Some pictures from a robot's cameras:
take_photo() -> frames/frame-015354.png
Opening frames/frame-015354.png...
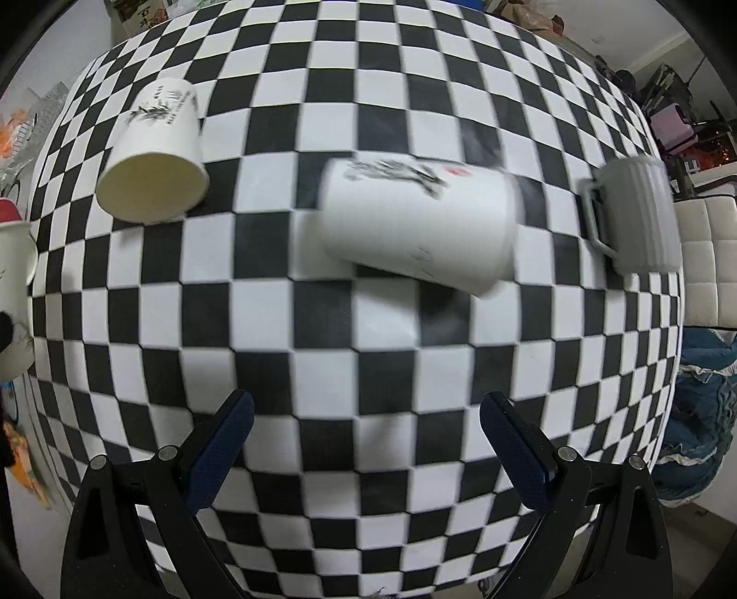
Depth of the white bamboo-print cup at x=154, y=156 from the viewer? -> About 92 millimeters from the camera.
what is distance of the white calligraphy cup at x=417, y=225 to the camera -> Close to 106 millimeters.
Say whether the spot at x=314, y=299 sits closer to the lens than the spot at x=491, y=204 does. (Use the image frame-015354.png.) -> No.
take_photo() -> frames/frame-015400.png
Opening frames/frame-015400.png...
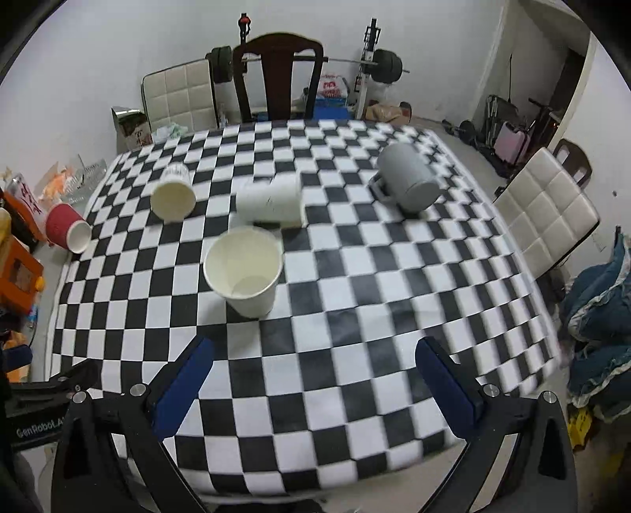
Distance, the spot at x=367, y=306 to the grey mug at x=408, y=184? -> Estimated: 193 millimeters.
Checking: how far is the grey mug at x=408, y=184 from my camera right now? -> That's 330 millimeters.
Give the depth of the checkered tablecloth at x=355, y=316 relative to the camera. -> Somewhere near 278 millimeters.
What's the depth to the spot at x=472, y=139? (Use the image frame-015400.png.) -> 2037 millimeters, roughly.
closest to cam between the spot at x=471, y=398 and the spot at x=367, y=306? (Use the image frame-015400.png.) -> Going with the spot at x=471, y=398.
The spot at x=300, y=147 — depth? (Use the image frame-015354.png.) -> It's 155 millimeters away.
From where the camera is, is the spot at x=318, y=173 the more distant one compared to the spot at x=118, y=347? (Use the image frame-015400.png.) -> Yes.
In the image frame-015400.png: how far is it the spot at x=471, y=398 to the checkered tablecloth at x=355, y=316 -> Somewhere around 214 millimeters.
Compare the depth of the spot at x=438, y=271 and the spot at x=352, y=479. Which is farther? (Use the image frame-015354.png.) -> It would be the spot at x=352, y=479.
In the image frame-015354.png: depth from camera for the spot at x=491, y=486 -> 179 millimeters or so.
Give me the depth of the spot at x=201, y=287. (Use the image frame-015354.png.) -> Somewhere near 153 millimeters.
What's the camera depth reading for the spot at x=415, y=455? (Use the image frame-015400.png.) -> Close to 192 millimeters.
